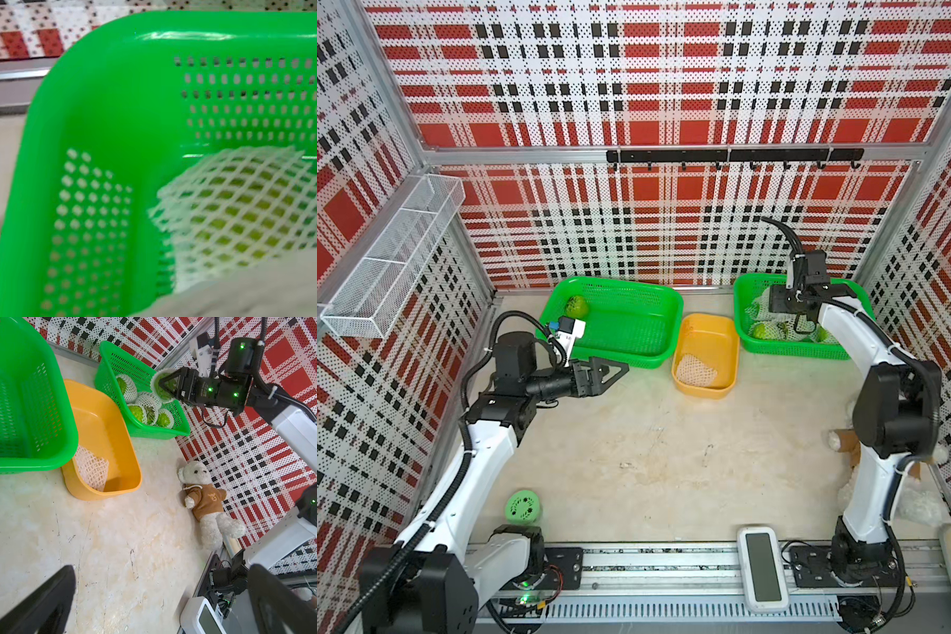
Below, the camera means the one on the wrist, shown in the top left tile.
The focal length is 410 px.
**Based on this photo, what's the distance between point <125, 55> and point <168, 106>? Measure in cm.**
4.3

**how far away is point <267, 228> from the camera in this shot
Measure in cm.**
20.2

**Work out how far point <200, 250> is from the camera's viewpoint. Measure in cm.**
20.2

